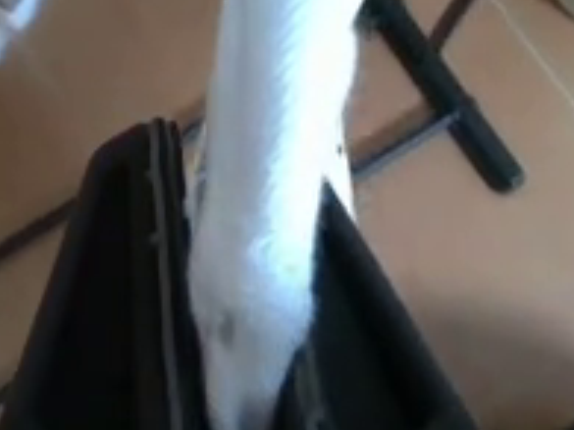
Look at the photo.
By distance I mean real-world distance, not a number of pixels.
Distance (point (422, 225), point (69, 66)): 51 centimetres.
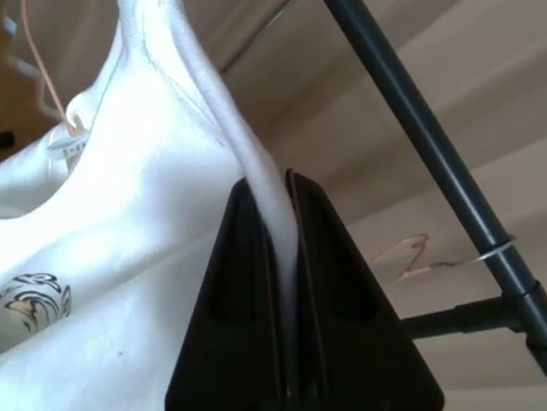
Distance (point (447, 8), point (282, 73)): 30 centimetres.
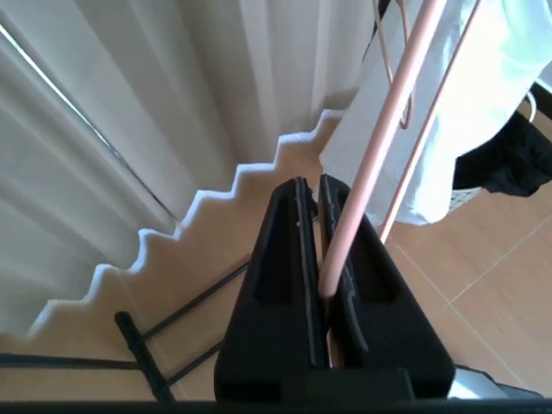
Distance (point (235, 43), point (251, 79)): 14 centimetres.
